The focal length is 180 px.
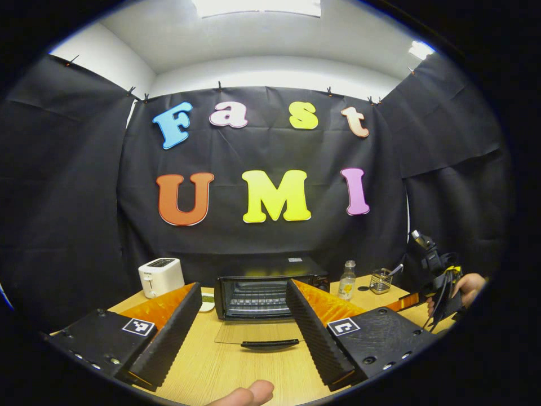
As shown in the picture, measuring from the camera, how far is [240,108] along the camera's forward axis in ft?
2.92

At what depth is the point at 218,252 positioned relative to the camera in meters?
0.78

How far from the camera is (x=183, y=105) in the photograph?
2.707 feet

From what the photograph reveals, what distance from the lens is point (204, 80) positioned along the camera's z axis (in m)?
0.97

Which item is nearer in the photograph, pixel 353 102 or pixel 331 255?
pixel 331 255

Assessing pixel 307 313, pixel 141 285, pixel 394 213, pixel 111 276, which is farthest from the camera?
pixel 394 213

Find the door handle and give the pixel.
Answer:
(269,344)

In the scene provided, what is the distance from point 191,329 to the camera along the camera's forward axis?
0.36m

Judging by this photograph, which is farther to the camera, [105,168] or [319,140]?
[319,140]

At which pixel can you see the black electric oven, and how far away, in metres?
(257, 296), 0.568 metres

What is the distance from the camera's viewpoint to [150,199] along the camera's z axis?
0.75 metres

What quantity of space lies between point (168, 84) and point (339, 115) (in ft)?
4.28

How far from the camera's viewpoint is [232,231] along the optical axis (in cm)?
81.1

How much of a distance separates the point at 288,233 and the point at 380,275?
48.2cm

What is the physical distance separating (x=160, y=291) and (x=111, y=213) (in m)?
0.53

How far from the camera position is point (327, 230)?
859 millimetres

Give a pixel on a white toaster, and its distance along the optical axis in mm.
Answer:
(161, 277), 495 mm

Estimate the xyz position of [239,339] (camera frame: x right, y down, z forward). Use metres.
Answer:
(-0.065, 0.415, 0.346)

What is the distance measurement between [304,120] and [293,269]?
0.91 metres

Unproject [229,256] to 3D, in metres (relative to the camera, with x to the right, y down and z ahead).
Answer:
(-0.185, 0.282, 0.786)
